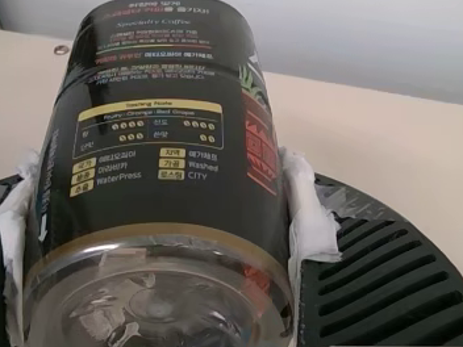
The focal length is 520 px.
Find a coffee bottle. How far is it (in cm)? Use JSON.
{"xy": [159, 134], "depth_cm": 10.3}
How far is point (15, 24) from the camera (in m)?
0.549
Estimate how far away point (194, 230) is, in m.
0.090
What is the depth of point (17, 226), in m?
0.099
